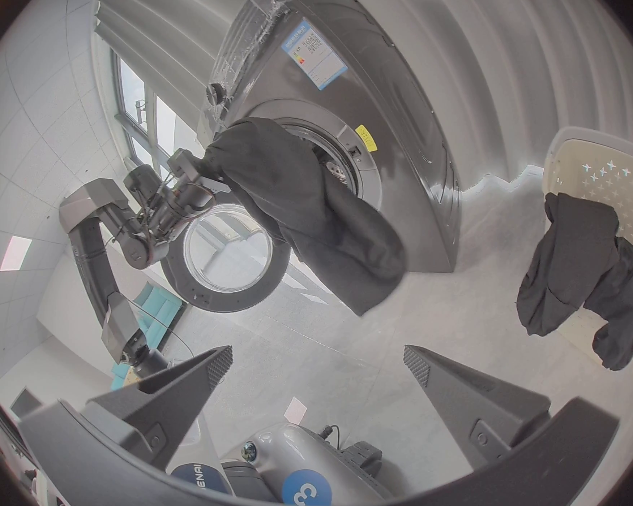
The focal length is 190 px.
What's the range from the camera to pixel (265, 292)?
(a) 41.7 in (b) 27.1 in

b

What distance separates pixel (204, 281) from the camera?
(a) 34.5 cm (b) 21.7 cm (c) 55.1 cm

c

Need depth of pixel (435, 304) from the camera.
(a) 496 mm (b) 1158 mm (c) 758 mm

a

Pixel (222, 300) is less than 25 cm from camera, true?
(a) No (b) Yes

a

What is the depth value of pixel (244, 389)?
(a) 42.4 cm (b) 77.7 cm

b

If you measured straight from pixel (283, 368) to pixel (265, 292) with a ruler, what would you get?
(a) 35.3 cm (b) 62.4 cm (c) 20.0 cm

a

